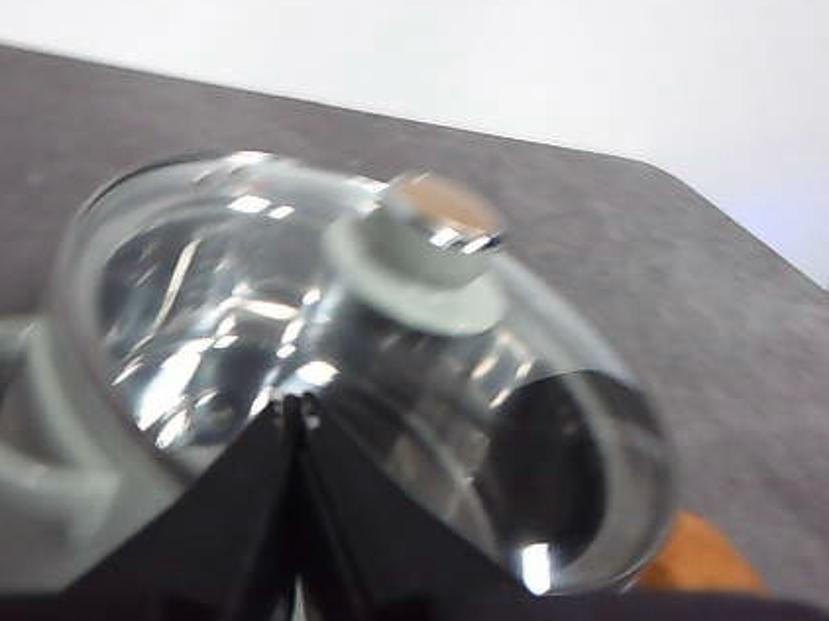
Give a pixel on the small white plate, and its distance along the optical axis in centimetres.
This image doesn't seem to have a small white plate in it.

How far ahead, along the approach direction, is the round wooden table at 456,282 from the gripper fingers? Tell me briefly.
I can't see the round wooden table here.

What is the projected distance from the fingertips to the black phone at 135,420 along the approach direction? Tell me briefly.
No black phone in view, so I can't say.

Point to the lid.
242,301

